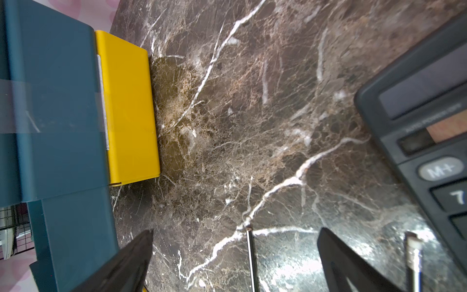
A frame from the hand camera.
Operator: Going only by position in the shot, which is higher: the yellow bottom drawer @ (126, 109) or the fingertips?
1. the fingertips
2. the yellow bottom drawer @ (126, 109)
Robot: 2
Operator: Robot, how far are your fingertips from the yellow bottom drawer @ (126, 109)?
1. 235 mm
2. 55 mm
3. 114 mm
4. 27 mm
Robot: 1
